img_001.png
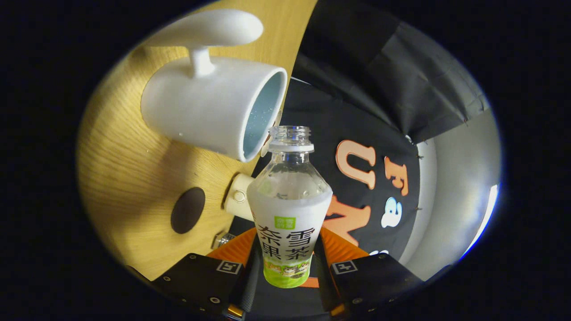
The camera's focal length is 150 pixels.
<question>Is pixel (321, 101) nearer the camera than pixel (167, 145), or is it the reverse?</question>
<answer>pixel (167, 145)</answer>
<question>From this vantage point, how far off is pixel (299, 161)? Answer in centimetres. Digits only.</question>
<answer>9.1</answer>
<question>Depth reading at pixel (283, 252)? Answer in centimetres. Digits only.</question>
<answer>9.5</answer>
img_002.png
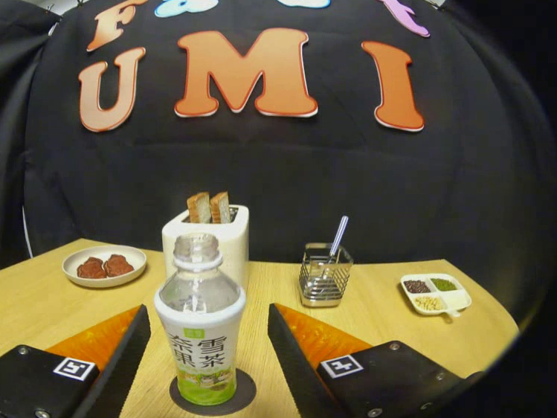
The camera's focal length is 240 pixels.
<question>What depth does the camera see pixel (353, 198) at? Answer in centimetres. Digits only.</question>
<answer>53.7</answer>
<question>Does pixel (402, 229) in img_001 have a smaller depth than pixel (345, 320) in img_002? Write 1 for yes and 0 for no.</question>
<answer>0</answer>
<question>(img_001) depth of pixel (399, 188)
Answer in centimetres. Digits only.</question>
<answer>71.0</answer>
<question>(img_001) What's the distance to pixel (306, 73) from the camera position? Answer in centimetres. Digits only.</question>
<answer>65.0</answer>
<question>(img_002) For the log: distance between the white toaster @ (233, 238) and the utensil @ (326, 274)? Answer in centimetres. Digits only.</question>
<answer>17.4</answer>
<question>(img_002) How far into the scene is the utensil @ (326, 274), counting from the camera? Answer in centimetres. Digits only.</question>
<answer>37.3</answer>
